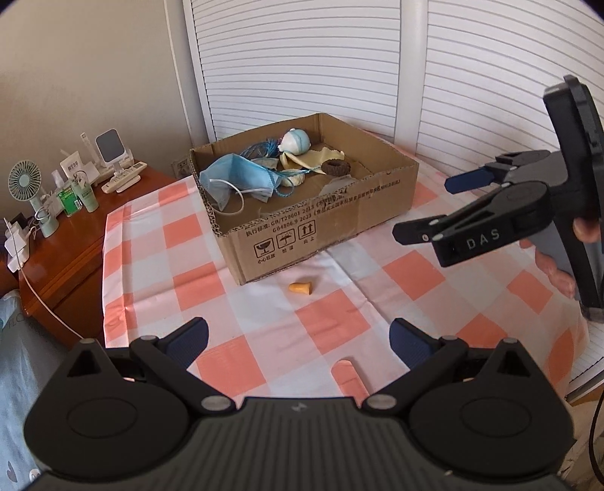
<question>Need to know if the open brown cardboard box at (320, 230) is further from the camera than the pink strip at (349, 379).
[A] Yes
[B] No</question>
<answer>A</answer>
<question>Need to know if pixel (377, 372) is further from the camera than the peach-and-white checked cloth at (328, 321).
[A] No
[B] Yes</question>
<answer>A</answer>
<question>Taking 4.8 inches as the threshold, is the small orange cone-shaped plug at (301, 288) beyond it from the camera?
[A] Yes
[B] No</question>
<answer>A</answer>
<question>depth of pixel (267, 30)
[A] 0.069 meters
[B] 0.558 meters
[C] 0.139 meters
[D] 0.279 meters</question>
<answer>B</answer>
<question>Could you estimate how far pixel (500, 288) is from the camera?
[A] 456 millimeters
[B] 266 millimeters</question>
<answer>B</answer>
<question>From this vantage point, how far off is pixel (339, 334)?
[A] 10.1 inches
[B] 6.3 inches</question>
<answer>A</answer>
